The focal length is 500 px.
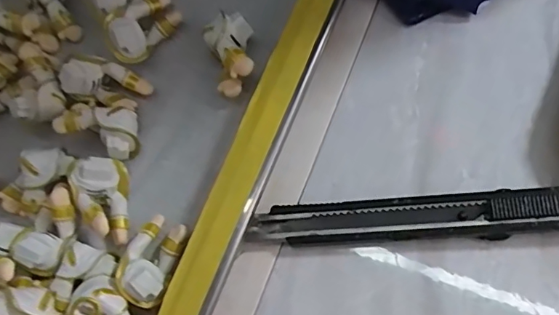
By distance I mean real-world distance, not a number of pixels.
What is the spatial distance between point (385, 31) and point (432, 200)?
77 millimetres

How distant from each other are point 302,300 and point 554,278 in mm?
89

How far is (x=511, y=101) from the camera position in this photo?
0.612 ft

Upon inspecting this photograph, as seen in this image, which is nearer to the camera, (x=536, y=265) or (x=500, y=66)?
(x=536, y=265)

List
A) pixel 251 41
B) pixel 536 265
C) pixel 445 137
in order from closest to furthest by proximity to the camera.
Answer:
pixel 536 265, pixel 445 137, pixel 251 41

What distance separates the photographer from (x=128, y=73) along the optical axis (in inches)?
8.15

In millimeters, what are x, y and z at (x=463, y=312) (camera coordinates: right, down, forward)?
(64, 53, 164)

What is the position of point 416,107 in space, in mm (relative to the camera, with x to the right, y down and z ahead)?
(54, -20, 194)

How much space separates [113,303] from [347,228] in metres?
0.081

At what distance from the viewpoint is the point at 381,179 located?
0.615ft

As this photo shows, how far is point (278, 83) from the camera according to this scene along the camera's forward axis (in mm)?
187

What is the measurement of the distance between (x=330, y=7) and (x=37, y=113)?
0.384ft

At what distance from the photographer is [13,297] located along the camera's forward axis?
163 mm

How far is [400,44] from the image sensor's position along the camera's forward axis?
205 millimetres

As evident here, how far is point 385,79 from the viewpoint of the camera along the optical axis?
0.201m

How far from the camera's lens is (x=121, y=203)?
19.7 cm

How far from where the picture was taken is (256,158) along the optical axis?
0.178 m

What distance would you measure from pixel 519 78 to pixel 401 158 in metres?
0.056

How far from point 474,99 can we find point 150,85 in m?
0.128

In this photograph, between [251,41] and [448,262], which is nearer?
[448,262]

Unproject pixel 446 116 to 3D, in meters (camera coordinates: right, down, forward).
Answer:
(0.065, -0.016, 0.190)

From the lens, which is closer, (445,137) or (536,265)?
(536,265)

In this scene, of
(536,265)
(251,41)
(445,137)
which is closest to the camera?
(536,265)
